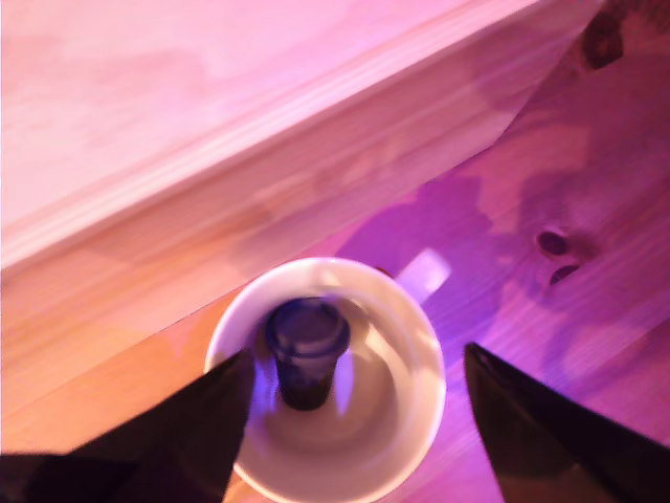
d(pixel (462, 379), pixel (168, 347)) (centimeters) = 14.6
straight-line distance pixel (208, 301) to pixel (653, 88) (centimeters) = 28.5
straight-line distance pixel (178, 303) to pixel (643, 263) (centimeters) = 24.0
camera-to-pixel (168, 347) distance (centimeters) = 23.2
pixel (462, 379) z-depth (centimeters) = 23.5
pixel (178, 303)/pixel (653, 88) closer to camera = pixel (178, 303)
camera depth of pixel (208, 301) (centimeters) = 23.5
